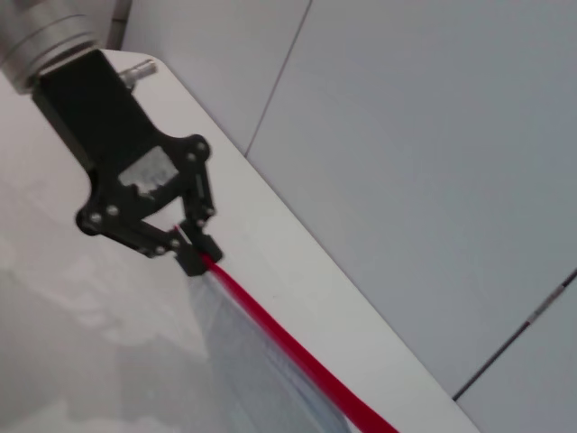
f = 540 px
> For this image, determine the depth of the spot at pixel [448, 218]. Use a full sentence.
From the lens, the spot at pixel [448, 218] is about 0.544 metres away.
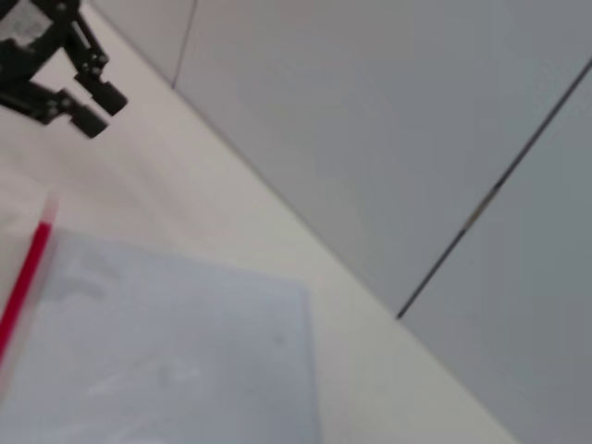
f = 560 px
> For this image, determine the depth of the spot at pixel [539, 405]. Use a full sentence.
From the lens, the spot at pixel [539, 405] is about 0.492 metres away.
